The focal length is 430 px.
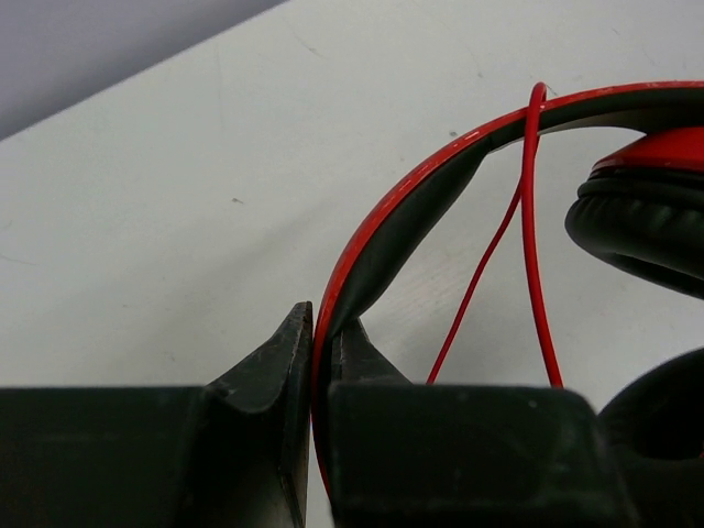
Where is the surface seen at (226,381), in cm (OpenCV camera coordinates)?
(-2.3, 2.2, 8.4)

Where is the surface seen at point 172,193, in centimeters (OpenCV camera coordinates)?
(-14.8, -6.5, 37.2)

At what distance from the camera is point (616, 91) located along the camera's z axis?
121mm

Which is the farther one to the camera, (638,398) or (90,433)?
(638,398)

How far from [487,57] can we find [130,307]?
40.0 centimetres

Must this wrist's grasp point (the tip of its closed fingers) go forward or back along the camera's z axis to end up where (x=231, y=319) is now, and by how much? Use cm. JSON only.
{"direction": "forward", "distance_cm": 19.4}

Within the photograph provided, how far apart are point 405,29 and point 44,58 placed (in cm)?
32.9

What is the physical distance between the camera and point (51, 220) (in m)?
0.362

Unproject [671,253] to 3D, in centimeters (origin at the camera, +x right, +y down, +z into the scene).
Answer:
(8.8, -0.4, 11.5)

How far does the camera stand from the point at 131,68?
1.362ft

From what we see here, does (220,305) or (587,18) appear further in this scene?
(587,18)

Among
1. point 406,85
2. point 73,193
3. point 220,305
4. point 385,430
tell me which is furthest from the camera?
point 406,85

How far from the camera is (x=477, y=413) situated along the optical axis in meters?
0.033

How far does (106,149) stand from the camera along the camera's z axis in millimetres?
382

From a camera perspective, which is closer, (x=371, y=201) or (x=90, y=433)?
(x=90, y=433)

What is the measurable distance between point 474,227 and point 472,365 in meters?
0.117

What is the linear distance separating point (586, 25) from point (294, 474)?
0.521m

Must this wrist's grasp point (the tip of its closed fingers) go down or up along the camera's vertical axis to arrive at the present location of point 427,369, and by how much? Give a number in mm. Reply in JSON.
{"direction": "down", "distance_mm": 62}

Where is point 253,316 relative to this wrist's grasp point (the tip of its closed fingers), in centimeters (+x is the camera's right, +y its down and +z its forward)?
(-6.7, 2.2, 19.5)

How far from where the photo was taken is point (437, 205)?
4.70 inches

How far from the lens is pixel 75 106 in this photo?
39.4 cm

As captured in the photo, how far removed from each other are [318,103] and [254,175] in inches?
3.63

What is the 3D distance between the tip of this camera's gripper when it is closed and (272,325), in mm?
203

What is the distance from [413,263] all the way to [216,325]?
16.7 cm

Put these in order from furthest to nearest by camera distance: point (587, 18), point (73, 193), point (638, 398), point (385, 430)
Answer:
point (587, 18)
point (73, 193)
point (638, 398)
point (385, 430)

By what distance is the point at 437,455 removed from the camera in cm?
3.1

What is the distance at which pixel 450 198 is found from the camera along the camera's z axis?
0.121 meters
